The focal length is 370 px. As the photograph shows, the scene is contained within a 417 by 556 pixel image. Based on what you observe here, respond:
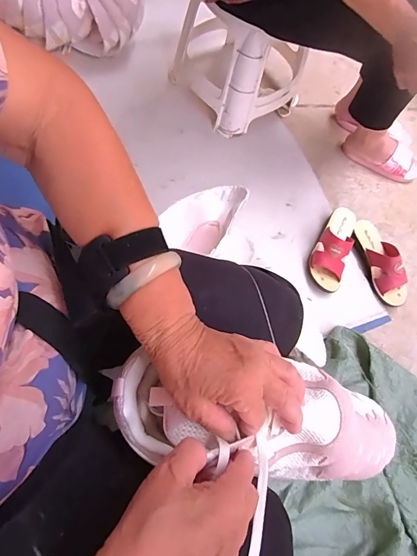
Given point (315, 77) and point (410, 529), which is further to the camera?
point (315, 77)

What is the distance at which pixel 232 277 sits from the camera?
40.0 cm

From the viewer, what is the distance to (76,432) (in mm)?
350

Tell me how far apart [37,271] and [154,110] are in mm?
817

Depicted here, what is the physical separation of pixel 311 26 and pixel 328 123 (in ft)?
1.37

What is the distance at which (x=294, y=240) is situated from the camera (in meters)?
0.93

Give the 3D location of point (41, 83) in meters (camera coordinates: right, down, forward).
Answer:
(-0.110, -0.128, 0.243)

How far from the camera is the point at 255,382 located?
0.27m

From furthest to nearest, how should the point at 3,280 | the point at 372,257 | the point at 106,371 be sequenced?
the point at 372,257 → the point at 106,371 → the point at 3,280

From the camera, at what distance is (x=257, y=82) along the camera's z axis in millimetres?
878

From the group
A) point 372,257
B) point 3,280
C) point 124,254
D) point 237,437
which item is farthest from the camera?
point 372,257

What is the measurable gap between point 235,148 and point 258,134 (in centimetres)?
8.0

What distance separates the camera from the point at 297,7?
27.05 inches

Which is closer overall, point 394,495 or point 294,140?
point 394,495

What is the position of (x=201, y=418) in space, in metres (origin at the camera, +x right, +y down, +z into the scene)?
(-0.005, 0.105, 0.277)

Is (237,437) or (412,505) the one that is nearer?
(237,437)

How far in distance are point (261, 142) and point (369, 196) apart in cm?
33.6

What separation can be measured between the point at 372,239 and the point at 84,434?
828 millimetres

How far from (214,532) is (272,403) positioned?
0.319 feet

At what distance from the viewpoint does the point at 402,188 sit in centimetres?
105.5

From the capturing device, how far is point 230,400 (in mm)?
264

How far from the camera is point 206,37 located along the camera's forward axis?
43.39 inches

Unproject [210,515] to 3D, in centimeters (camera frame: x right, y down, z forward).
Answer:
(0.1, 14.5, 22.6)
